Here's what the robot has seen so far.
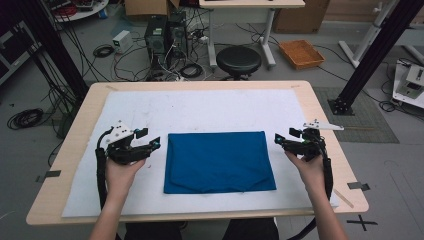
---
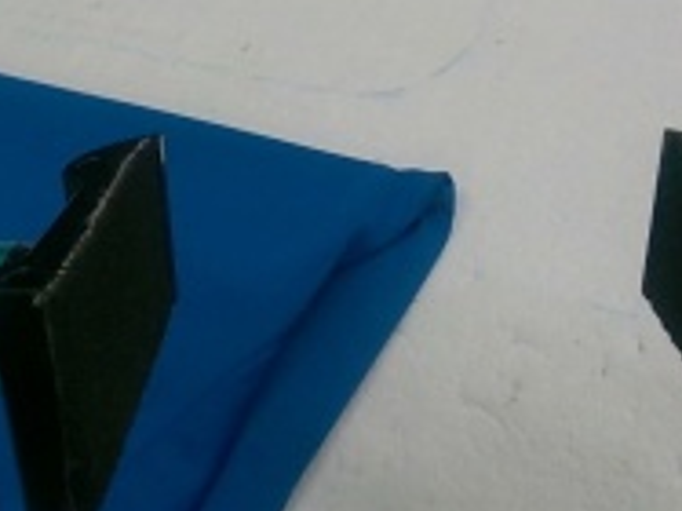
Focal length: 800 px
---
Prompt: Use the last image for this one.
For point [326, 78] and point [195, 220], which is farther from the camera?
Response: point [326, 78]

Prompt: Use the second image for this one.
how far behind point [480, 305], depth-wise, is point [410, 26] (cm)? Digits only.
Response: 6.8

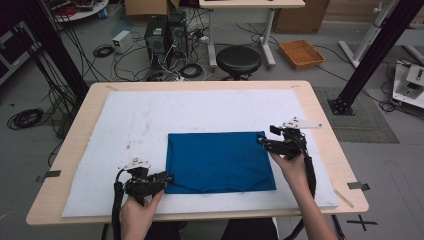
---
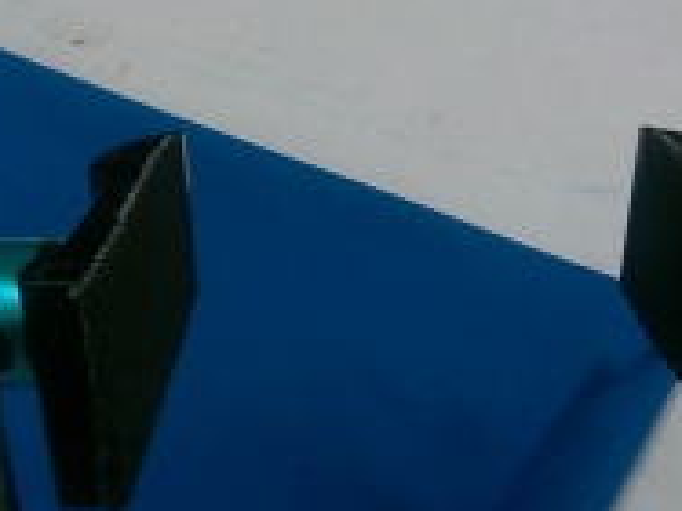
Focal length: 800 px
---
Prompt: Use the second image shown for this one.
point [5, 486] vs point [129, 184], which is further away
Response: point [5, 486]

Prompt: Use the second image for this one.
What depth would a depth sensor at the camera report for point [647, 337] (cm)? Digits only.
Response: 18.3

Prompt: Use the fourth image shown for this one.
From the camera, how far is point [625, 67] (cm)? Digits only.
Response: 26.7

